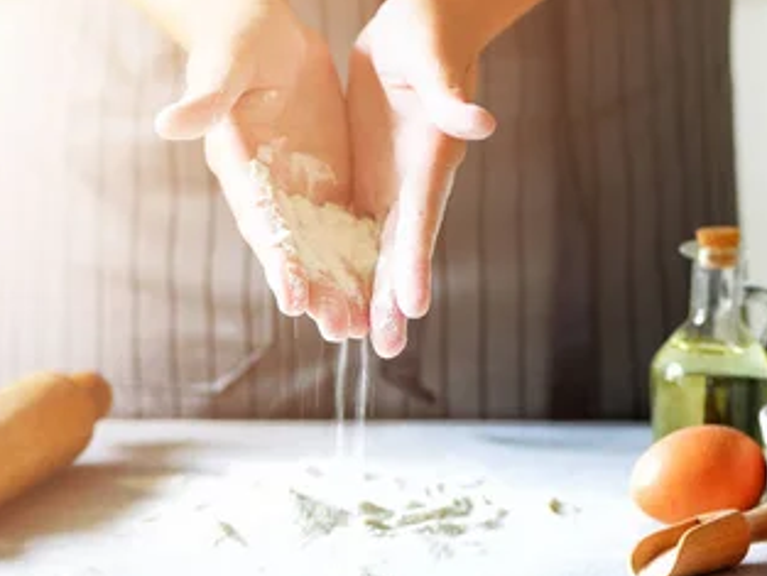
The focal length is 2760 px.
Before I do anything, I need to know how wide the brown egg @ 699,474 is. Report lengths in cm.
3.7 cm
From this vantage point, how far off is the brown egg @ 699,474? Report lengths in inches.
48.0 in
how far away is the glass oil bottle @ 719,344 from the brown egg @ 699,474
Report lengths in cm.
11.4 cm
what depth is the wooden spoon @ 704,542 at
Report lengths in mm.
1150 mm
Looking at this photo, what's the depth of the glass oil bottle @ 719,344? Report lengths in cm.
132.0 cm
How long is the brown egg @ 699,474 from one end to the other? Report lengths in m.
0.059 m
